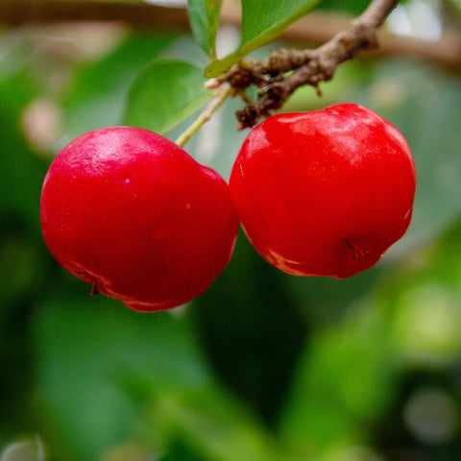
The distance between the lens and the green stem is 11.2 cm.
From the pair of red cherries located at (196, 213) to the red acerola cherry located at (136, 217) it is 0.7 cm.
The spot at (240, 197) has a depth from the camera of 10.4 cm.
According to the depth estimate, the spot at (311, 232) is 10.0 cm from the camera.
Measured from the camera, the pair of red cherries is 10.2 cm away.
